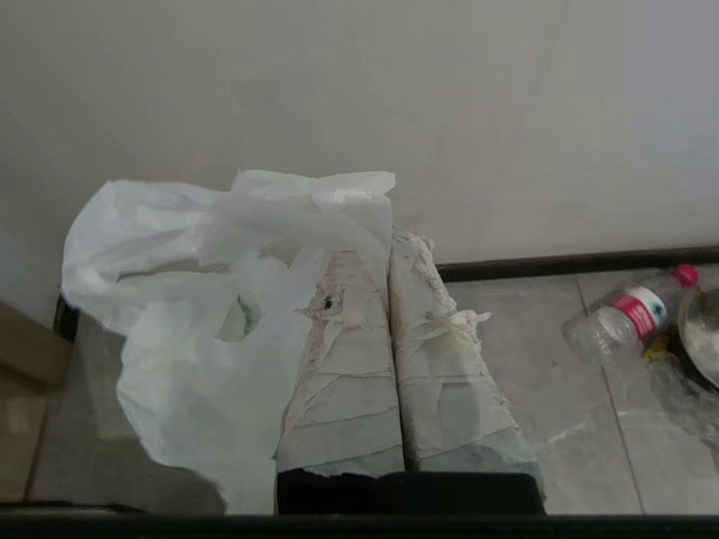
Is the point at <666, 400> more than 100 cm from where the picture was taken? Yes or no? no
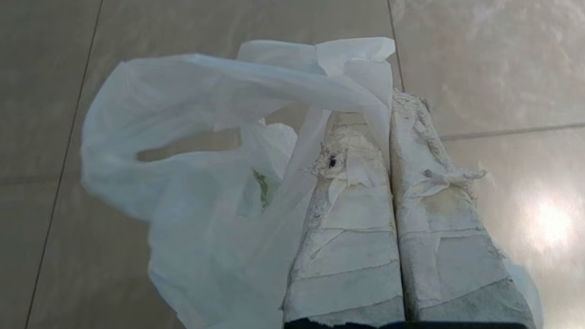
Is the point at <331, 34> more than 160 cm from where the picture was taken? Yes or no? no
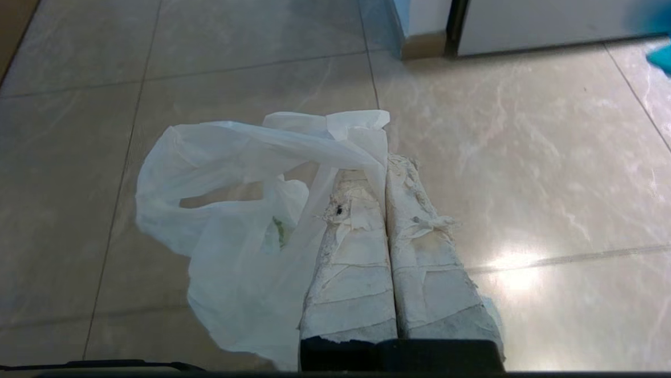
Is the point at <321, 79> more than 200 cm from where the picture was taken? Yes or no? no
